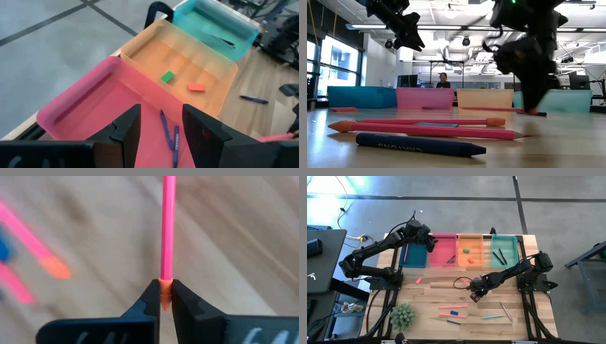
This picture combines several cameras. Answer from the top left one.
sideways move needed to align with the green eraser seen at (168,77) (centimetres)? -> 3.4 cm right, roughly.
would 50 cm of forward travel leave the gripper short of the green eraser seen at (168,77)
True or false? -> False
